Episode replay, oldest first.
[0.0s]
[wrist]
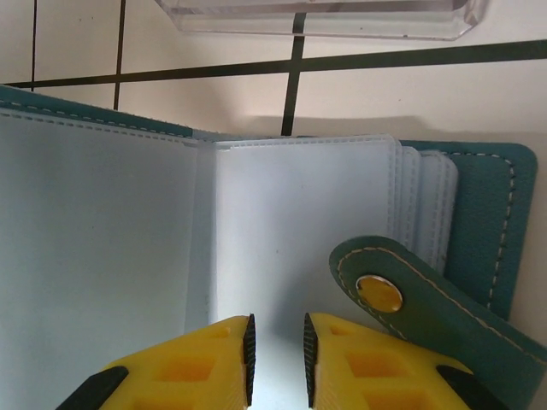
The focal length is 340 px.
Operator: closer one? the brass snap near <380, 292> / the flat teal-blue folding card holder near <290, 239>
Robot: brass snap
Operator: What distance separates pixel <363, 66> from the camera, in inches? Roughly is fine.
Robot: 4
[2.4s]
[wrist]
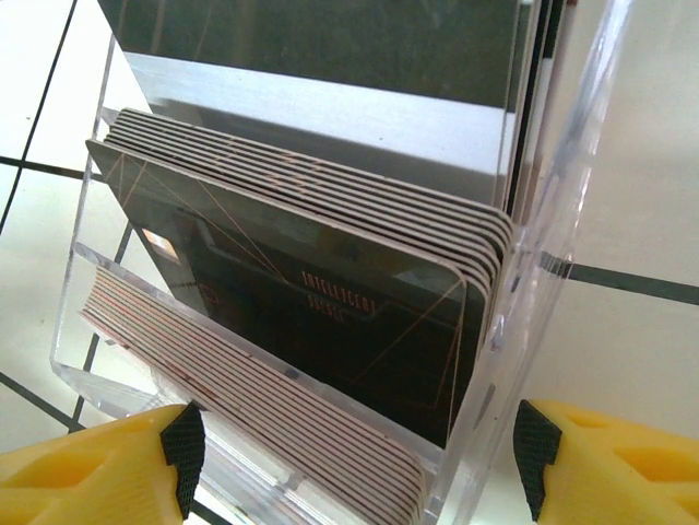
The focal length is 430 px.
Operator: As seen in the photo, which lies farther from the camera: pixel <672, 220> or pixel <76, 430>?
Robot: pixel <76, 430>
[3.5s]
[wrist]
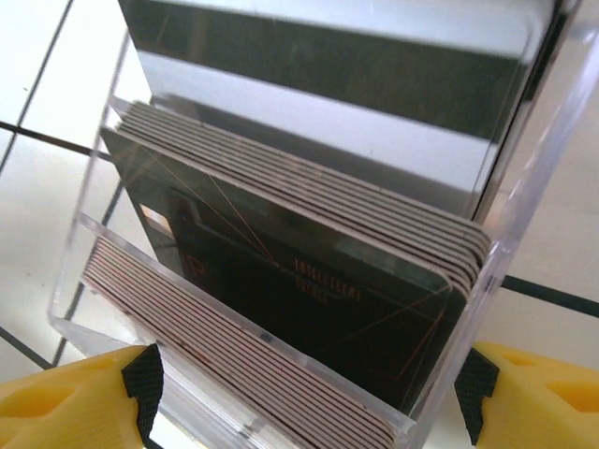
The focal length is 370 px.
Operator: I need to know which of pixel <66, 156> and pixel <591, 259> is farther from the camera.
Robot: pixel <66, 156>
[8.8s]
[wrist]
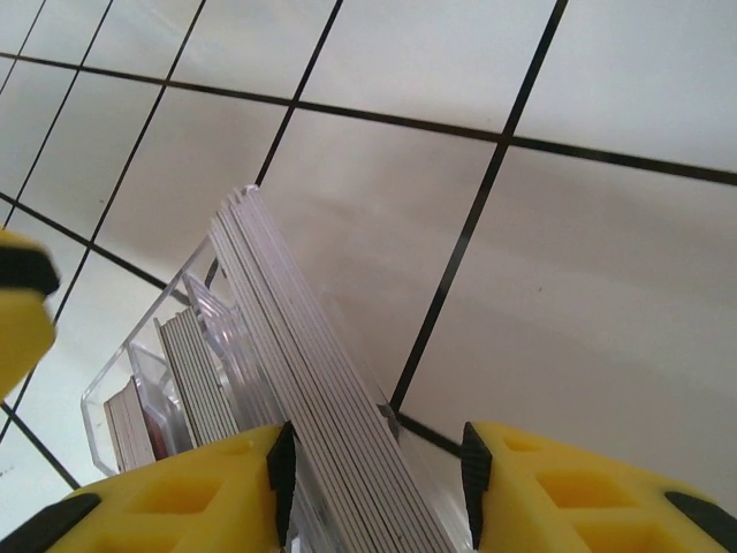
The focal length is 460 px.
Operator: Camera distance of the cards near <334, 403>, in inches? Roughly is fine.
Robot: 3
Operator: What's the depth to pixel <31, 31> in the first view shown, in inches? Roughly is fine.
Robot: 8
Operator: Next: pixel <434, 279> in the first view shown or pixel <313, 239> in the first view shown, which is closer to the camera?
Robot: pixel <434, 279> in the first view shown
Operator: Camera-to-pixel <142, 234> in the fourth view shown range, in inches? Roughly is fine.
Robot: 9
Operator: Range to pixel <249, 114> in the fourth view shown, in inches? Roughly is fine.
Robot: 8
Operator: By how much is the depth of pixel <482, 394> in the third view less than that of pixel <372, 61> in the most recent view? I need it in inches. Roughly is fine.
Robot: 4
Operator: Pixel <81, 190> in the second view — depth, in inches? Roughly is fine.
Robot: 8
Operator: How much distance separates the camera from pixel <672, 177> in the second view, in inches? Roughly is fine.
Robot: 4
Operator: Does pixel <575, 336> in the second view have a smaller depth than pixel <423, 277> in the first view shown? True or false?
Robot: false
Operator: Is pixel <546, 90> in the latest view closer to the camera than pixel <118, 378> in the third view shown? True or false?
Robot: false
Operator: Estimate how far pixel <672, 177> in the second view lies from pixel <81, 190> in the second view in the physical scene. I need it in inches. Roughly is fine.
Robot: 9
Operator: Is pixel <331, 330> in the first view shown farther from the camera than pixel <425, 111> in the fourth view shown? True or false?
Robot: false
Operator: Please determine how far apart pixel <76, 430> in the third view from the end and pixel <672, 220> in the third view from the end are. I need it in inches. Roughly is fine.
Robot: 8
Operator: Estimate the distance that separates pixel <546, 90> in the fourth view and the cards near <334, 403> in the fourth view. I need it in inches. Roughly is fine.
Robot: 5
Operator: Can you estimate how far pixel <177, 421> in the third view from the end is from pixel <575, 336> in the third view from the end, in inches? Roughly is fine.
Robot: 4
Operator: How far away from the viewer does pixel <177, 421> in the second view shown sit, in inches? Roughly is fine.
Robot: 3
